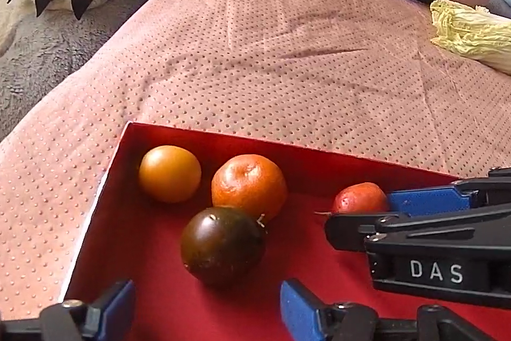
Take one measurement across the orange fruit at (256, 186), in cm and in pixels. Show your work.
Physical span ≈ 3.9 cm
Endpoints: (215, 173), (286, 196)
Apparent span = √((286 − 215)² + (196 − 173)²) = 75 px
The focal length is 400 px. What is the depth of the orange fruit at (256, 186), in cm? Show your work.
Depth = focal length × physical span ÷ apparent span = 400 × 3.9 ÷ 75 = 20.8 cm
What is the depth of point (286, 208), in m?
0.23
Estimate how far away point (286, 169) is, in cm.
22.6
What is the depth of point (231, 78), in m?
0.31
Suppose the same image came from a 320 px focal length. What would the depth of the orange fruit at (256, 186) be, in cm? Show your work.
Depth = focal length × physical span ÷ apparent span = 320 × 3.9 ÷ 75 = 16.6 cm
